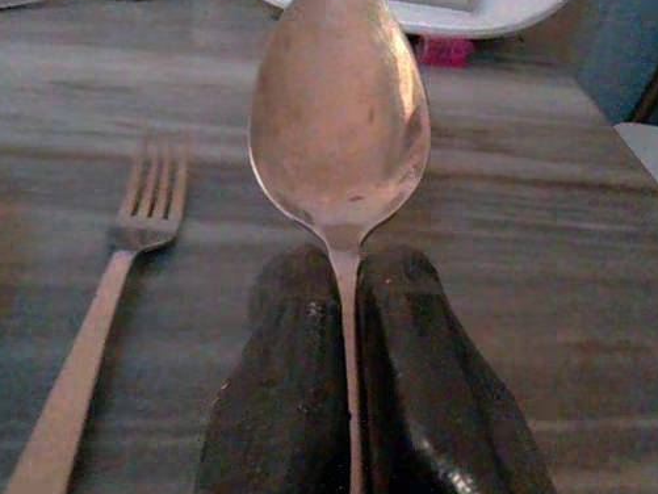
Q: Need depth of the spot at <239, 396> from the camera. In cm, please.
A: Close to 6.5 cm.
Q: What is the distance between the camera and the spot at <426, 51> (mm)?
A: The spot at <426, 51> sits about 351 mm away.
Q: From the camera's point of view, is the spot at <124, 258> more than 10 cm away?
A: Yes
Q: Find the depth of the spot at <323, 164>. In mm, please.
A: Roughly 122 mm.
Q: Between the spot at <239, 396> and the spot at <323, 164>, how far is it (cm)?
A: Best guess: 6.9 cm.
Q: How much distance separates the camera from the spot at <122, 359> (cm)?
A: 13.8 cm or so.
